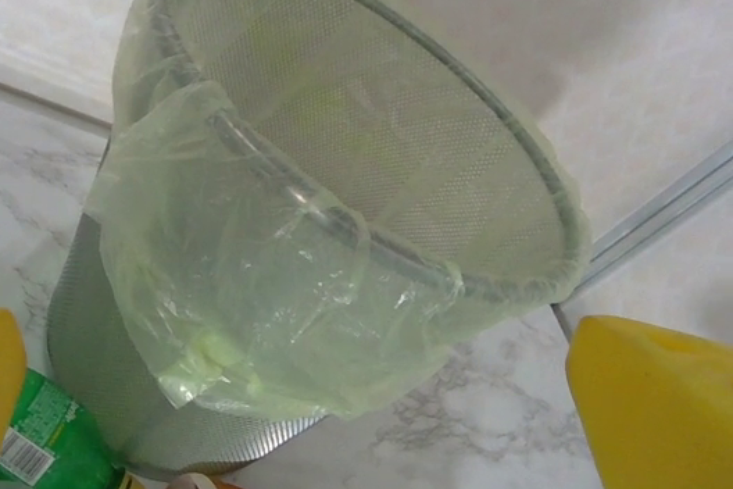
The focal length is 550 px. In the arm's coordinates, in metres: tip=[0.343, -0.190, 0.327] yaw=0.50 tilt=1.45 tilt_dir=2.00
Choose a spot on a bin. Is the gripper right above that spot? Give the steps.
Bin: at (403, 104)
Spot straight below the gripper: below the image
Error right in the image ≈ 0.134 m
Error up in the image ≈ 0.303 m
Image right, in the arm's axes = (cos(yaw), sin(yaw)) = (cos(0.50), sin(0.50)) = (0.878, 0.479)
Image up, in the arm's axes = (-sin(yaw), cos(yaw)) = (-0.479, 0.878)
Move = error right × image right + error up × image up = 0.134 × (0.878, 0.479) + 0.303 × (-0.479, 0.878) = (-0.027, 0.330) m
Goal = tip + move = (0.343, -0.190) + (-0.027, 0.330) = (0.316, 0.140) m
Length of the move = √((-0.027)² + 0.330²) = 0.331 m
Lined up (within 0.02 m)? 0.331 ≥ 0.02, so no
